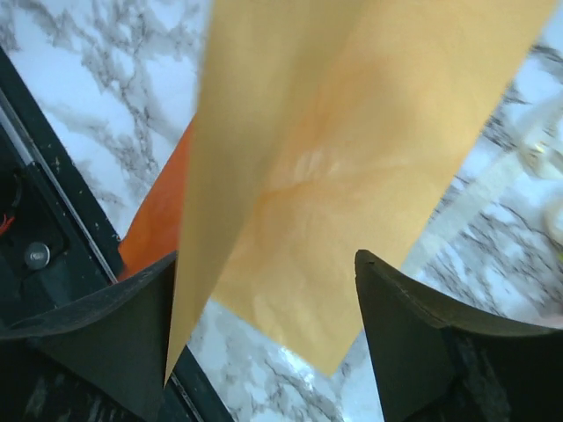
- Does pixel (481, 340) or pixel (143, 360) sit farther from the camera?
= pixel (143, 360)
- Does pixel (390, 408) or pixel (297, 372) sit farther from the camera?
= pixel (297, 372)
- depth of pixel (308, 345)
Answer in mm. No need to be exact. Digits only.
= 340
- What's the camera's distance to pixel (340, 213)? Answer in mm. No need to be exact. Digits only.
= 348
